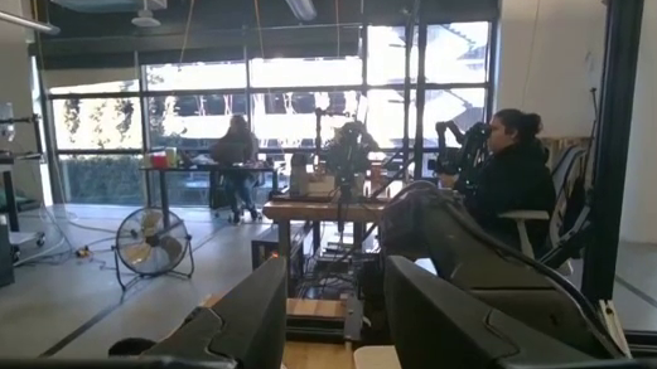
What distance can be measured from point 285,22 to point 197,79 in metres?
1.23

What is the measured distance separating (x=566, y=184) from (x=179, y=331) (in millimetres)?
2630

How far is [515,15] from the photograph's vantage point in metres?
4.19

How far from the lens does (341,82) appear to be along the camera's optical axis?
466.1 cm

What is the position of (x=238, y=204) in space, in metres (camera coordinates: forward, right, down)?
(4.723, -1.052, 0.236)

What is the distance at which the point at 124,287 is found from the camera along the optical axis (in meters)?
3.14

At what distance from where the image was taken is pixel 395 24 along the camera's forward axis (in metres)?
4.55

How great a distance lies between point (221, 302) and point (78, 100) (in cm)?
579.2

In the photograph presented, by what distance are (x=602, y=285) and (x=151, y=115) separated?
5.02m

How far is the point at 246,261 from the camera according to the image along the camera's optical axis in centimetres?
374.7

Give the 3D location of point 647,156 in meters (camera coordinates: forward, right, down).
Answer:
(3.982, 2.987, -0.258)

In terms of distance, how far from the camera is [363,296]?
744mm

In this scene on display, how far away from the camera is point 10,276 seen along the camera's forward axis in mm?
3151

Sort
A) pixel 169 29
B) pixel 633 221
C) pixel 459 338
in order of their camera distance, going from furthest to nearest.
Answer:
pixel 169 29, pixel 633 221, pixel 459 338

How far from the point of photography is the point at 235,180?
4.61 m

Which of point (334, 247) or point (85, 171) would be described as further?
point (85, 171)

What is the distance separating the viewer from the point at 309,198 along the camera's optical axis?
2274 millimetres

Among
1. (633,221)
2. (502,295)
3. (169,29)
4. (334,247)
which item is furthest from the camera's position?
(169,29)

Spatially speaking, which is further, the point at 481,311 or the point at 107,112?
the point at 107,112

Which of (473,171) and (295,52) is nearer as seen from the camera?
(473,171)

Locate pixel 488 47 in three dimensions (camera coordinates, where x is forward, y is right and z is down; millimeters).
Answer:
(4522, 1714, -1477)

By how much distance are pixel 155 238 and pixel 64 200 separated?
2573 mm

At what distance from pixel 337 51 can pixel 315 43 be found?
10.09 inches
